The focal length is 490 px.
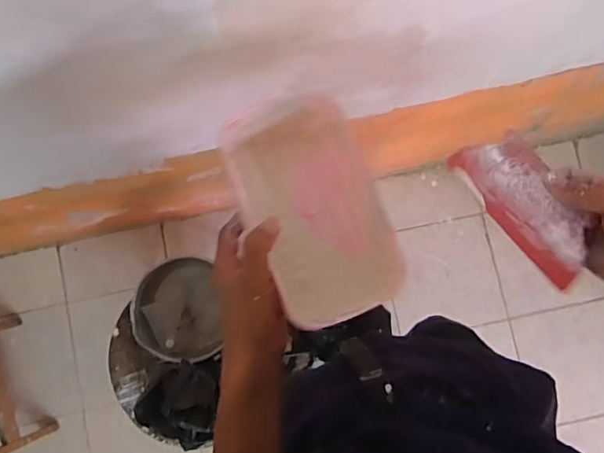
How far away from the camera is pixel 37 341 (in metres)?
1.456

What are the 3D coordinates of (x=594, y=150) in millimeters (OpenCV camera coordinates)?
(843, -218, 1356)

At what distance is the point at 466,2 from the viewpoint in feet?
1.569

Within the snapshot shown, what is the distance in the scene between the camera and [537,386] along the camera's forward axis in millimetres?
490

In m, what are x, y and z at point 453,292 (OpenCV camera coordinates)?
(0.420, 0.184, 1.335)

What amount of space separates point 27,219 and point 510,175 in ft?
3.217

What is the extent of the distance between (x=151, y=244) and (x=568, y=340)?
118.5cm

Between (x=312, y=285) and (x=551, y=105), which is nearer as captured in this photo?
(x=312, y=285)

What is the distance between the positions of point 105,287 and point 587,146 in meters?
1.437

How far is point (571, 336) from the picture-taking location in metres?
1.279

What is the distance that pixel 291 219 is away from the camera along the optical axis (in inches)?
18.13

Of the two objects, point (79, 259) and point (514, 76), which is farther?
point (79, 259)

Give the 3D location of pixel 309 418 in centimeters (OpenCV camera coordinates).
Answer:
(0.7, 18.8, 48.4)

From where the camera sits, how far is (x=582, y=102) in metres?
1.021

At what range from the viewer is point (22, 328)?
1445mm

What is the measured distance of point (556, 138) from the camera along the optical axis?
1.281 metres

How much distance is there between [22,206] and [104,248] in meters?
0.487

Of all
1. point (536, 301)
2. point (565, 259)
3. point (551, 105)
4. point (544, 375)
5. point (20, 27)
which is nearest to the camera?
point (565, 259)

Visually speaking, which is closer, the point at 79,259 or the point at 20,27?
the point at 20,27

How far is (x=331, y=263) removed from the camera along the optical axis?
467 mm

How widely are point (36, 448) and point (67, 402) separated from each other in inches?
7.51

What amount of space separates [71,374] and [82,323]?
148 millimetres

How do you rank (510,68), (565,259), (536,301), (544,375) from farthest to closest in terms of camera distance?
(536,301), (510,68), (544,375), (565,259)
